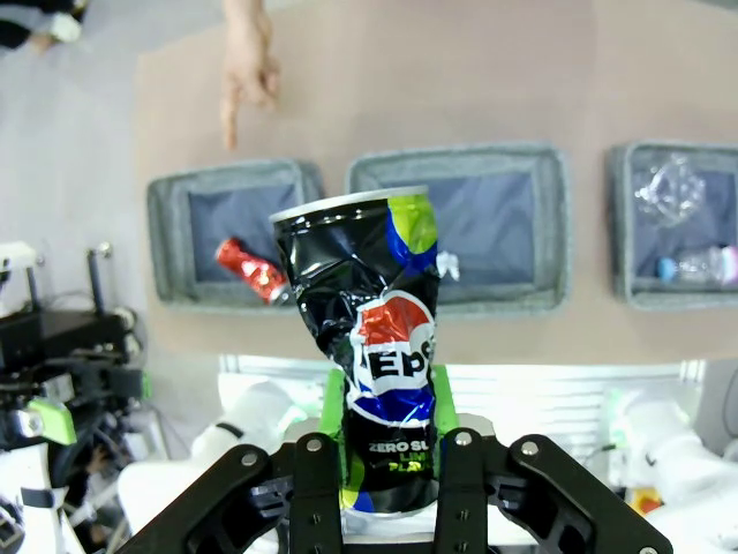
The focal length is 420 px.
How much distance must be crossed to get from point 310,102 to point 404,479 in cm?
61.2

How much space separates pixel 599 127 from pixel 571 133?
0.149 feet

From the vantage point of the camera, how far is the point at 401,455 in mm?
121

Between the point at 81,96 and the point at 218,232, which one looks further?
the point at 81,96

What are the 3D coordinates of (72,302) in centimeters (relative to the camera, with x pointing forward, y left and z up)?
(203.1, 169.7, -8.5)

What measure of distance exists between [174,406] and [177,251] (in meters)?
1.579

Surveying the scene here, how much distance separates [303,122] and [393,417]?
23.36 inches

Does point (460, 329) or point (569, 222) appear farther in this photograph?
point (460, 329)

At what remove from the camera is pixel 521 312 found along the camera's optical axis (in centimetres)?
52.7

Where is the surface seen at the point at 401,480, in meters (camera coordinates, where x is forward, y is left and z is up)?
(0.123, -0.011, -0.060)

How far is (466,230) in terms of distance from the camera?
0.591m

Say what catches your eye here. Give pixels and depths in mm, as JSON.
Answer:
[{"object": "crushed dark blue-black can", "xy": [376, 346], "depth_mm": 116}]

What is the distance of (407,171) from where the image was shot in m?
0.588

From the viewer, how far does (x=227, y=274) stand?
702mm

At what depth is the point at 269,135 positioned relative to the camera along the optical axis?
2.105ft

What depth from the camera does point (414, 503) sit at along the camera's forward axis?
0.123m

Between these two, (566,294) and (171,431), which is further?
(171,431)

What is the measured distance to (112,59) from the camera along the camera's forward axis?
1698mm
